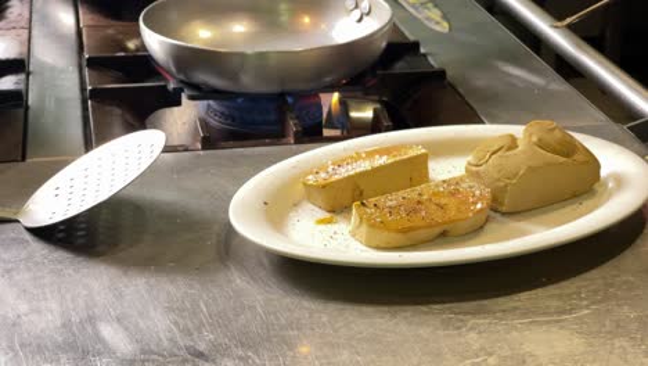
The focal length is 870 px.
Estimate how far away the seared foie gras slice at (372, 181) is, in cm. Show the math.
Opposite edges: (305, 196), (428, 155)
Actual size ≈ 9.9 cm
Size in pixels = √((428 - 305)² + (196 - 155)²) = 130 px
Depth = focal length · actual size / size in pixels = 870 · 9.9 / 130 = 66.3 cm
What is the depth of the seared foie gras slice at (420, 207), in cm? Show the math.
Opposite edges: (350, 230), (491, 197)
Actual size ≈ 10.2 cm
Size in pixels = √((491 - 350)² + (230 - 197)²) = 145 px
Depth = focal length · actual size / size in pixels = 870 · 10.2 / 145 = 61.2 cm
